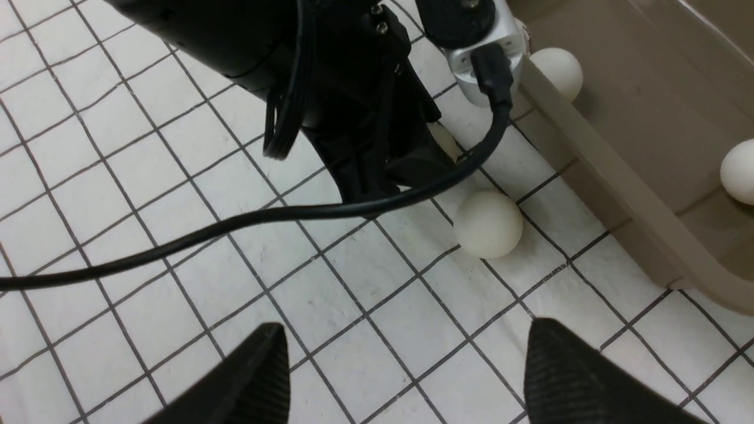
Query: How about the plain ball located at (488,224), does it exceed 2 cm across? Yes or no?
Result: Yes.
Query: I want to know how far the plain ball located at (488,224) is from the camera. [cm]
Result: 30 cm.
